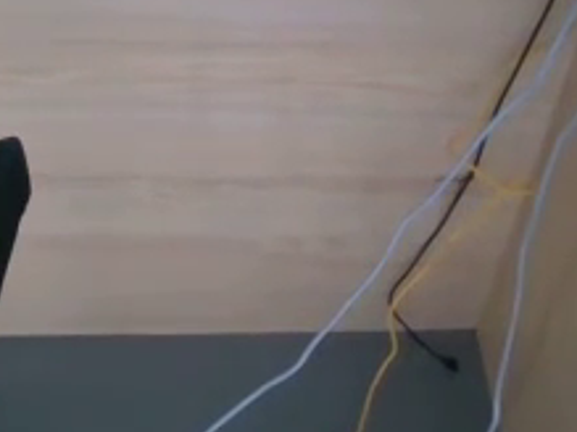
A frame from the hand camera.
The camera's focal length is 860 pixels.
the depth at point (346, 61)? Estimated at 94.4cm.
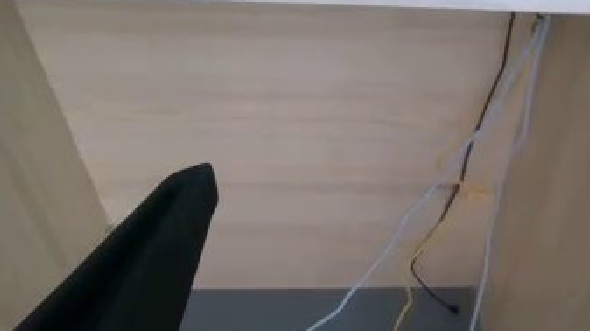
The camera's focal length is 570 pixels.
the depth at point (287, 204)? Estimated at 111.6cm.
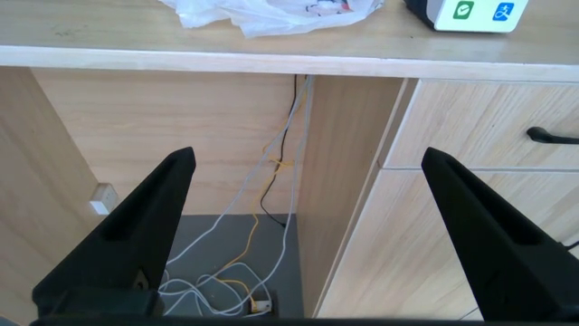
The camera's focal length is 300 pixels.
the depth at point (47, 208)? Estimated at 85.2cm.
